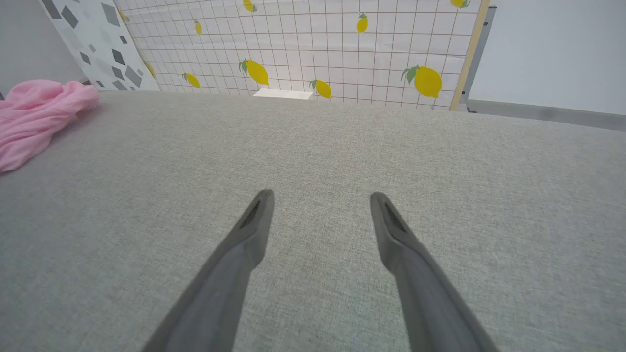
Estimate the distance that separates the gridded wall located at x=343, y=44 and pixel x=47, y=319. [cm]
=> 79.1 centimetres.
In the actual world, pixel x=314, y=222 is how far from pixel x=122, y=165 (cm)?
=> 22.1 centimetres.
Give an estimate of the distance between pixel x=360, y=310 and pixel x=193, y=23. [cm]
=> 102.9 centimetres.
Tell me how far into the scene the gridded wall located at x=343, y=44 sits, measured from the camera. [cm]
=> 71.7 centimetres.
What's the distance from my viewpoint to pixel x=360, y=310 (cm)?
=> 13.2 centimetres.
